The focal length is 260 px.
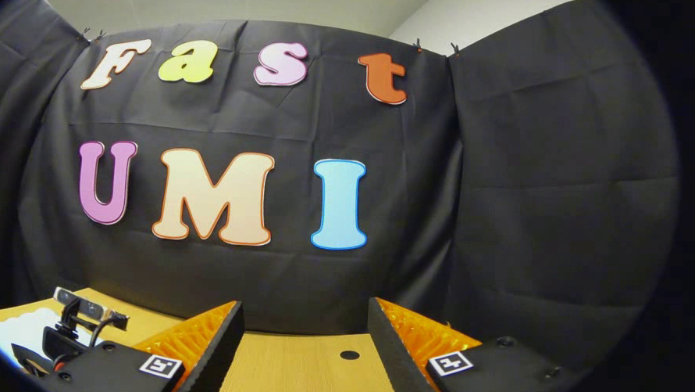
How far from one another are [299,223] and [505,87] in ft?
3.13

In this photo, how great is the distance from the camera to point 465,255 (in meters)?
0.85

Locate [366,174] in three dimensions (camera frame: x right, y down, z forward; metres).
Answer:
(0.064, -0.077, 0.814)

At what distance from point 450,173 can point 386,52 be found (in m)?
0.64

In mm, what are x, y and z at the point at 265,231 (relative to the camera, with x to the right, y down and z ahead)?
(-236, 117, 691)

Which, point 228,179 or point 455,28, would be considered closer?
point 228,179

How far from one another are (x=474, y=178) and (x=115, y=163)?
1.25m

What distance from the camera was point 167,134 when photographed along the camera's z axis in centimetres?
61.2

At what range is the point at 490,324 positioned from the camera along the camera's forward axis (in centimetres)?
65.5

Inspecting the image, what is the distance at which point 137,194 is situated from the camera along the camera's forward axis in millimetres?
559

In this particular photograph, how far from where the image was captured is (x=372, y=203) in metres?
0.81

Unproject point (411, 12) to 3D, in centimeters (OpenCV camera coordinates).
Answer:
(67.9, -184.5, 163.1)

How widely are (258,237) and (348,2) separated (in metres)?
2.24

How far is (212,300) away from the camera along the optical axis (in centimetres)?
61.6

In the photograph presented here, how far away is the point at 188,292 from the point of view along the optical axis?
593mm

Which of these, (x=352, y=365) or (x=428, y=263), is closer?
(x=352, y=365)

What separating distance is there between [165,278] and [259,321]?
1.080ft

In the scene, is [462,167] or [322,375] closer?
[322,375]

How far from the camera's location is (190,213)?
617mm

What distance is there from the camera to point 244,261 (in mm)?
660

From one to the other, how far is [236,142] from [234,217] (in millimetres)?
259

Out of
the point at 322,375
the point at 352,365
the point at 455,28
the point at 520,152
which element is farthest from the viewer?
the point at 455,28

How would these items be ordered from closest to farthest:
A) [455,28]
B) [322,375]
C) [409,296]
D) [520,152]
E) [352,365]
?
[322,375] < [352,365] < [520,152] < [409,296] < [455,28]
